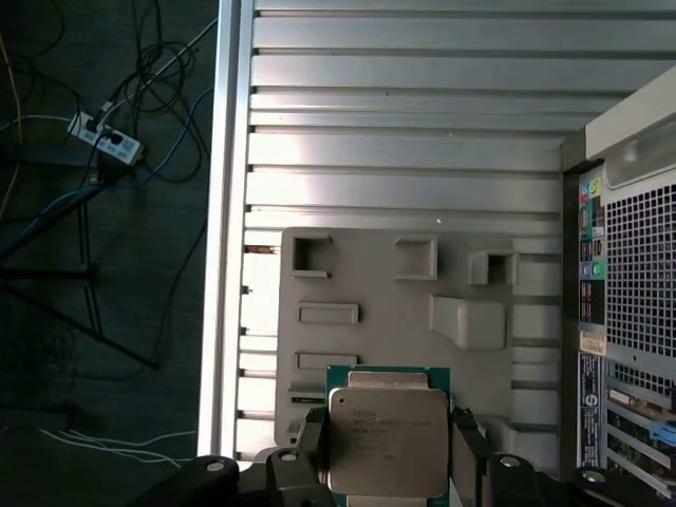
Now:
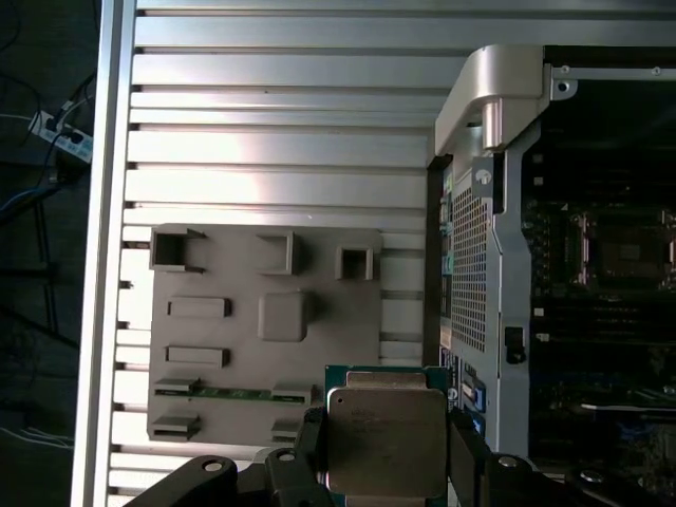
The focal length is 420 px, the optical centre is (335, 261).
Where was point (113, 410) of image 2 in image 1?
[237, 417]
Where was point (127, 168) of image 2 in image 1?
[247, 171]
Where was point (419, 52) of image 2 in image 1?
[545, 54]
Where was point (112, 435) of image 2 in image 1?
[236, 443]
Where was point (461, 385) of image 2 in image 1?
[605, 391]
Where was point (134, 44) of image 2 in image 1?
[253, 46]
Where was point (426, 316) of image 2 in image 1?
[564, 321]
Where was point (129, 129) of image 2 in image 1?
[249, 131]
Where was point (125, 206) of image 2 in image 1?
[245, 209]
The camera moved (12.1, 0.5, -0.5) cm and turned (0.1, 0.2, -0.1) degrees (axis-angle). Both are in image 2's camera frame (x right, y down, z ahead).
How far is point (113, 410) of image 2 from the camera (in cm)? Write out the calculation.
Same point in image 1: (237, 417)
Lens distortion: small
With the camera's turn undone = (237, 417) rotated by (-0.1, -0.2, 0.1) degrees = (235, 418)
Shift in x = 235 − 113 = 122 px
Pixels from centre = 235 − 335 = -100 px
Depth = (focal length × move right − pixels from centre × move ahead) / shift = (420 × 12.1 − (-100) × (-0.5)) / 122 = (5082 − 50) / 122 = 5032 / 122 = 41.2 cm
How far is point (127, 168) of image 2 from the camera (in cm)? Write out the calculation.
Same point in image 1: (247, 171)
Lens distortion: small
With the camera's turn undone = (247, 171) rotated by (-0.1, -0.2, 0.1) degrees = (246, 172)
Shift in x = 246 − 127 = 119 px
Pixels from centre = 246 − 335 = -89 px
Depth = (focal length × move right − pixels from centre × move ahead) / shift = (420 × 12.1 − (-89) × (-0.5)) / 119 = (5082 − 44.5) / 119 = 5037.5 / 119 = 42.3 cm
